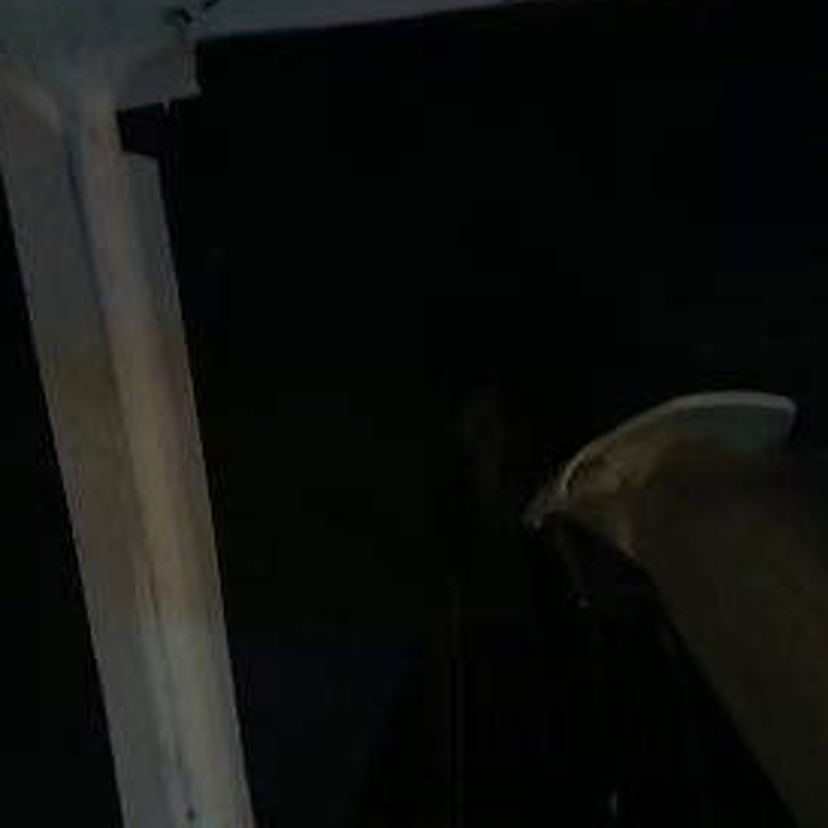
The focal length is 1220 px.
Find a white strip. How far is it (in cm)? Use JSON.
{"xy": [83, 203], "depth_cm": 56.5}
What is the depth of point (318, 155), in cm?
57.1
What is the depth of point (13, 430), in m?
0.57
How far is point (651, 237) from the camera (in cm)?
58.5
